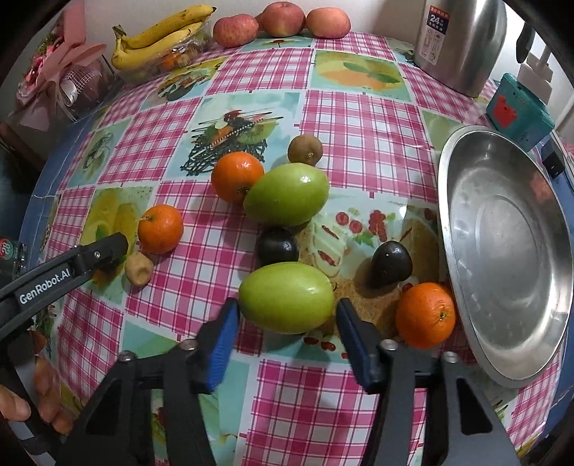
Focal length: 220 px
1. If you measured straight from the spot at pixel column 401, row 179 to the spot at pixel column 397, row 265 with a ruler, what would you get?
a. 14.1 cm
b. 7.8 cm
b.
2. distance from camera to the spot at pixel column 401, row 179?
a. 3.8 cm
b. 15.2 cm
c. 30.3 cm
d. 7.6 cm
b.
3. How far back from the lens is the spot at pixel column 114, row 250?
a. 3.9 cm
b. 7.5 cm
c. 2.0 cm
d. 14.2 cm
d.
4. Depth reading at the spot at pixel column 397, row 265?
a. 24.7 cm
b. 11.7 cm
b.
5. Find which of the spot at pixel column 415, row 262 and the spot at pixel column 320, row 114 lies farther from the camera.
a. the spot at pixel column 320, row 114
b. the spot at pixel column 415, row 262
a.
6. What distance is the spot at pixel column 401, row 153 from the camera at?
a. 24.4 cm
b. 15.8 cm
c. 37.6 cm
b.
